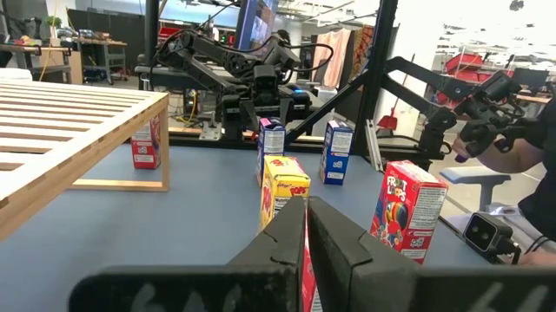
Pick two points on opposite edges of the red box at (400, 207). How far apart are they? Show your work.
Actual span ≈ 8.0 cm
Opposite edges: (378, 200), (437, 219)
Span in the image = √((437 − 378)² + (219 − 200)²) = 62 px
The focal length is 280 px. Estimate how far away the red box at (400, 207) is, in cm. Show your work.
Depth = focal length × actual span ÷ span in the image = 280 × 8.0 ÷ 62 = 36.1 cm
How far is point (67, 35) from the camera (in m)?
3.988
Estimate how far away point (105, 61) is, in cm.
419.8
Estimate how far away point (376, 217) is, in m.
0.418
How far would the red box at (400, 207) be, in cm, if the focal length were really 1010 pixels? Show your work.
Depth = focal length × actual span ÷ span in the image = 1010 × 8.0 ÷ 62 = 130.3 cm
